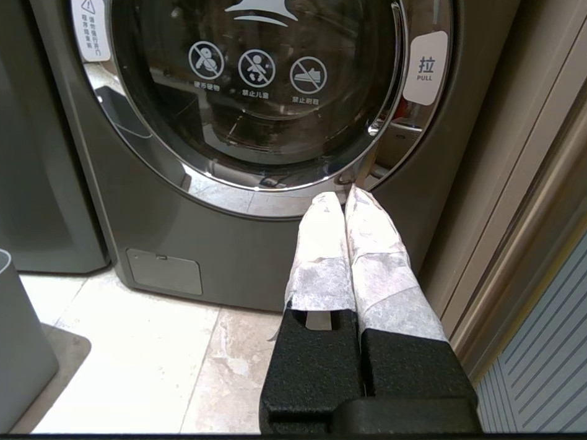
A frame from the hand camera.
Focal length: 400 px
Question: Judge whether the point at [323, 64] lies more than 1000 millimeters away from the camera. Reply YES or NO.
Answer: NO

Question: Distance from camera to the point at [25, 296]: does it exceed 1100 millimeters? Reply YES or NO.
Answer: NO

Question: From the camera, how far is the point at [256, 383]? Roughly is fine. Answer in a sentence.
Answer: Looking through the camera, the point at [256, 383] is about 797 millimeters away.

